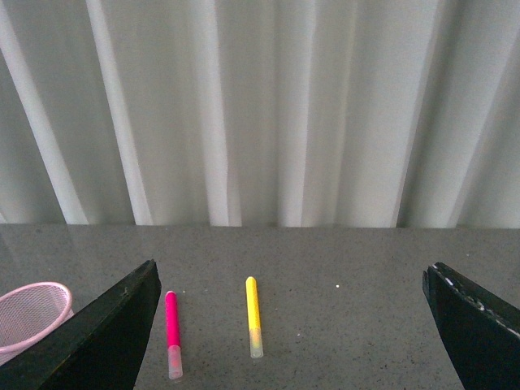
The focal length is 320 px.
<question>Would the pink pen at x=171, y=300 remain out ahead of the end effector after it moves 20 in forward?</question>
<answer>No</answer>
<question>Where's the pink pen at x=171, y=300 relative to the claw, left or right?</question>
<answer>left</answer>
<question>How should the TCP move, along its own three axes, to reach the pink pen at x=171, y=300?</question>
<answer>Left 5.5 in / down 11.5 in / forward 10.1 in</answer>
